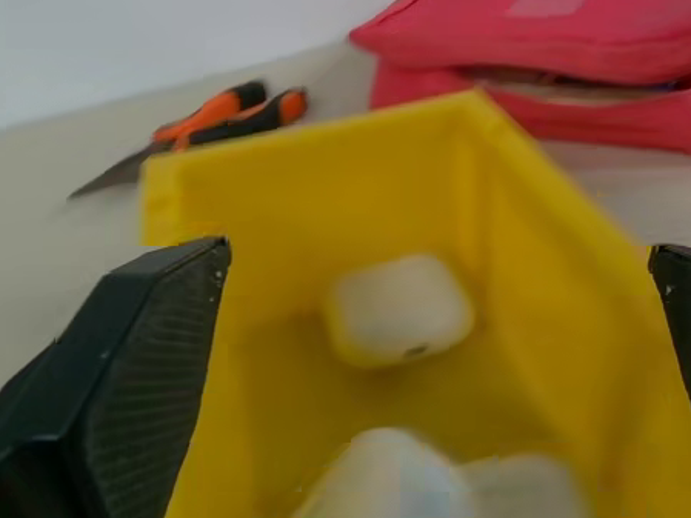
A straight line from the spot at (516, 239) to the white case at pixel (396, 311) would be two inches long.
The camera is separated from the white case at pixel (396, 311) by nine inches.
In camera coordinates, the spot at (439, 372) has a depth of nine inches.
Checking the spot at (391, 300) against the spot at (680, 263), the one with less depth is the spot at (680, 263).
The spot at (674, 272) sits four inches from the camera.
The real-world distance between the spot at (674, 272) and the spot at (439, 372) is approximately five inches.
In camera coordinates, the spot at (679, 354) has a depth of four inches.
